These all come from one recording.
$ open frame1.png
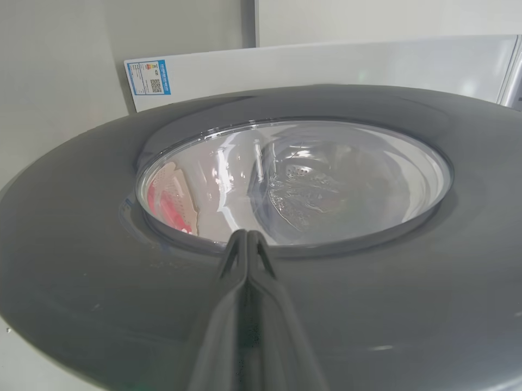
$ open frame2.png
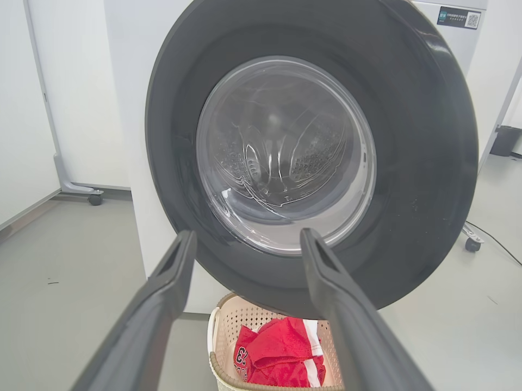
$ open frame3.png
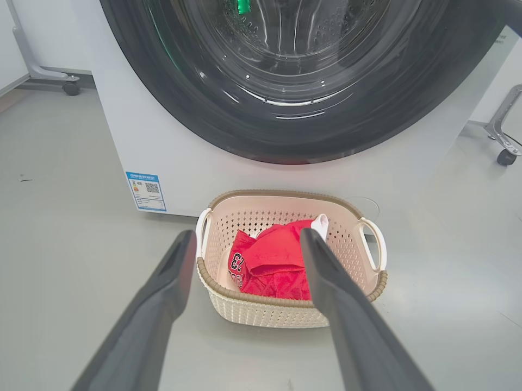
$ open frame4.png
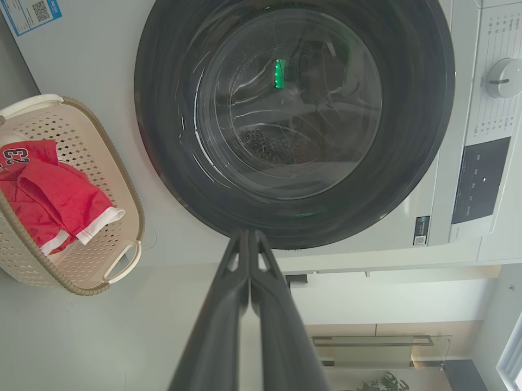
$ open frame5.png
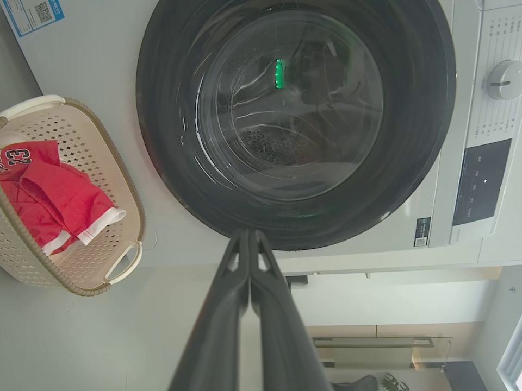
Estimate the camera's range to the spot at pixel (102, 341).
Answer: ~55.5 centimetres
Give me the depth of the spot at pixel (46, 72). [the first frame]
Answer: ~40.7 centimetres
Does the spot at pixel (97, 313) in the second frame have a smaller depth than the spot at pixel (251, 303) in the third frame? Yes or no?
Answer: no
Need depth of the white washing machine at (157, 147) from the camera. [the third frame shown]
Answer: ~48.7 centimetres
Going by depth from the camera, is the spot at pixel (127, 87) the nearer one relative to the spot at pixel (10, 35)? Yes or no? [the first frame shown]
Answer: no
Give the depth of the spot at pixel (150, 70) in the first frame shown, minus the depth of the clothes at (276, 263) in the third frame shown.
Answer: 11.6 centimetres
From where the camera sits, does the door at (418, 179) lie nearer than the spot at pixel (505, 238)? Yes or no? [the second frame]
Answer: yes
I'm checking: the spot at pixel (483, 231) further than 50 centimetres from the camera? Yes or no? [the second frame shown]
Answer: yes
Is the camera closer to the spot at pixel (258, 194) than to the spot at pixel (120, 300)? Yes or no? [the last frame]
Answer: yes
